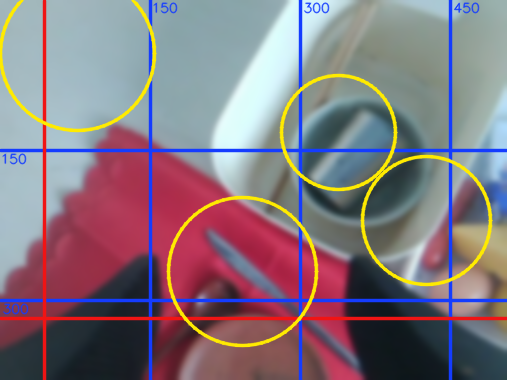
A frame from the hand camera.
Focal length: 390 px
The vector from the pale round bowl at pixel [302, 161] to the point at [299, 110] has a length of 3.4 inches.
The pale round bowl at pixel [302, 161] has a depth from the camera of 15.4 inches.
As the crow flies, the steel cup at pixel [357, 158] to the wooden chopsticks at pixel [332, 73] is 5.8 inches.
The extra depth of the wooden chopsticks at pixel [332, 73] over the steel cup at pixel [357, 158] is 4.1 inches.
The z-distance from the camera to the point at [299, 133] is 15.6 inches.
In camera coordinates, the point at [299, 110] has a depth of 17.7 inches.
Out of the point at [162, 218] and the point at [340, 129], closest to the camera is the point at [340, 129].
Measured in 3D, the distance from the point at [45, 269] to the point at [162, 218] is 5.8 inches.
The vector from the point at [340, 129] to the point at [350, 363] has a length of 8.7 inches.
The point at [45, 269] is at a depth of 17.7 inches.
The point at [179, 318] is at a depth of 16.0 inches.
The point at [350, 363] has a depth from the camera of 14.6 inches.
